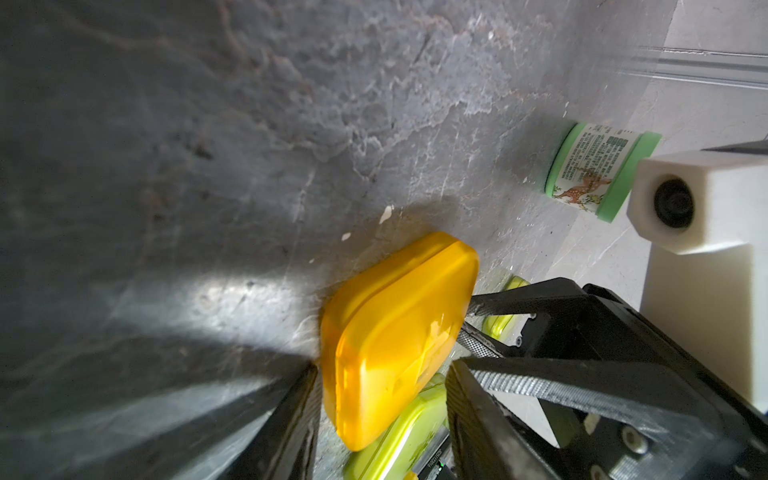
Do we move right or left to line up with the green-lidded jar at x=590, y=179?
right
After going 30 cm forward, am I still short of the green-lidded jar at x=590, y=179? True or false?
false
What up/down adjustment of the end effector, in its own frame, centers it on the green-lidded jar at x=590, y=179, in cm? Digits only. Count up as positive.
3
